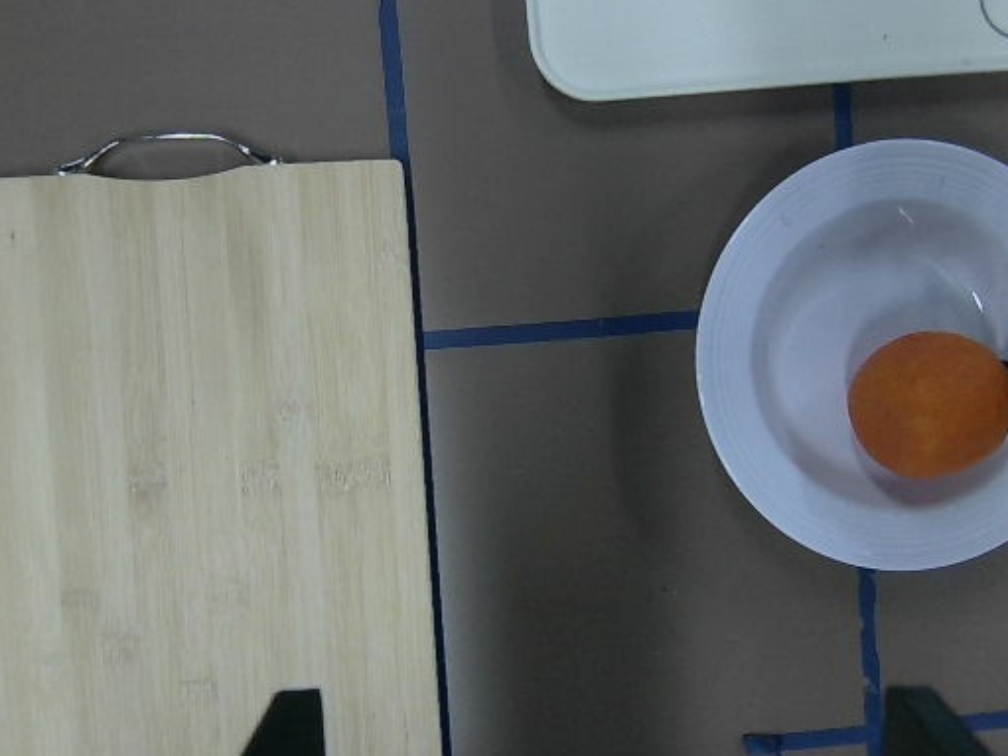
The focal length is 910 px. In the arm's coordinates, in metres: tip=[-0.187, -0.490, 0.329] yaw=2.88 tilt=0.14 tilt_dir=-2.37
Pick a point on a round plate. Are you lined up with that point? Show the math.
Round plate: at (888, 241)
Going straight down, the gripper lands at: (509, 494)
Gap right in the image ≈ 0.205 m
Gap up in the image ≈ 0.131 m
Image right, in the arm's axes = (cos(yaw), sin(yaw)) = (cos(2.88), sin(2.88)) = (-0.966, 0.259)
Image up, in the arm's axes = (-sin(yaw), cos(yaw)) = (-0.259, -0.966)
Move = gap right × image right + gap up × image up = 0.205 × (-0.966, 0.259) + 0.131 × (-0.259, -0.966) = (-0.232, -0.073) m
New position = tip + move = (-0.187, -0.490) + (-0.232, -0.073) = (-0.419, -0.563) m
Distance to move = √((-0.232)² + (-0.073)²) = 0.243 m
Lined up (within 0.02 m)? 0.243 ≥ 0.02, so no
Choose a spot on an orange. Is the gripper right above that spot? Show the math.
Orange: at (934, 395)
Going straight down, the gripper lands at: (509, 494)
Gap right in the image ≈ 0.200 m
Gap up in the image ≈ 0.049 m
Image right, in the arm's axes = (cos(yaw), sin(yaw)) = (cos(2.88), sin(2.88)) = (-0.966, 0.259)
Image up, in the arm's axes = (-sin(yaw), cos(yaw)) = (-0.259, -0.966)
Move = gap right × image right + gap up × image up = 0.200 × (-0.966, 0.259) + 0.049 × (-0.259, -0.966) = (-0.206, 0.004) m
New position = tip + move = (-0.187, -0.490) + (-0.206, 0.004) = (-0.393, -0.486) m
Distance to move = √((-0.206)² + 0.004²) = 0.206 m
Lined up (within 0.02 m)? 0.206 ≥ 0.02, so no
